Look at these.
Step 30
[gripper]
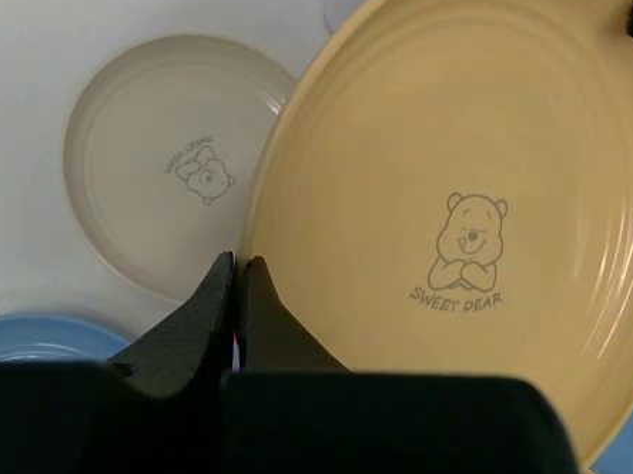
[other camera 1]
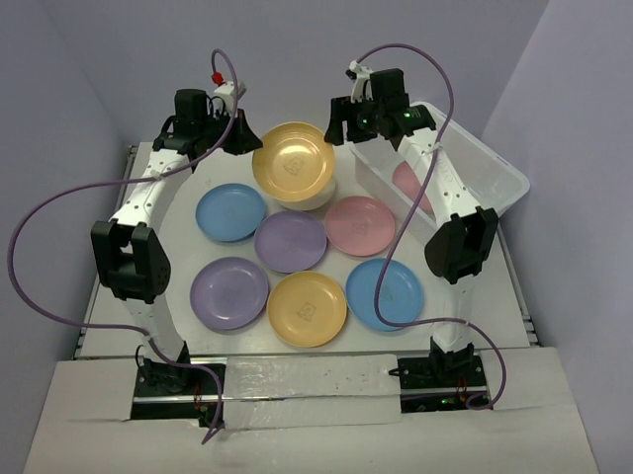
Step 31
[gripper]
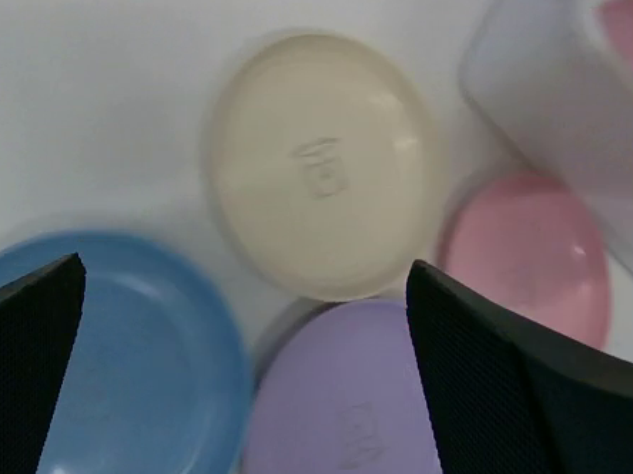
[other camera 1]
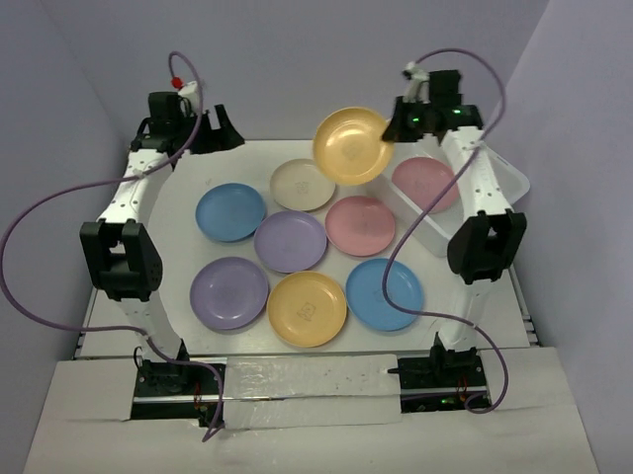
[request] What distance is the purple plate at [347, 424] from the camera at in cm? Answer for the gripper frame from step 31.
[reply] 42.2
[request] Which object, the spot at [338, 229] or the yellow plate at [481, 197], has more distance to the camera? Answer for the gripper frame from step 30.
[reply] yellow plate at [481, 197]
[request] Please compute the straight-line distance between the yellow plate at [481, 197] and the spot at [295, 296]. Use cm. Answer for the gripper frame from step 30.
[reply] 8.0
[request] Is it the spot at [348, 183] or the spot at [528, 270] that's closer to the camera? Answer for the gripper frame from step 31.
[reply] spot at [348, 183]
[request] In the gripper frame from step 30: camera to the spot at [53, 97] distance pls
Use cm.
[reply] 36.3
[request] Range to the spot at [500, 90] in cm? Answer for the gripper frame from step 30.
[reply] 19.6
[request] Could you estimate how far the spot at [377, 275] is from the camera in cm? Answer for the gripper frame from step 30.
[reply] 19.1
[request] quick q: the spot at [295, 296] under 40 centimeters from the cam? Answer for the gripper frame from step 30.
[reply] Yes
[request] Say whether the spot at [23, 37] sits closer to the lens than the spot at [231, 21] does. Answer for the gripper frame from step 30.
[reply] Yes
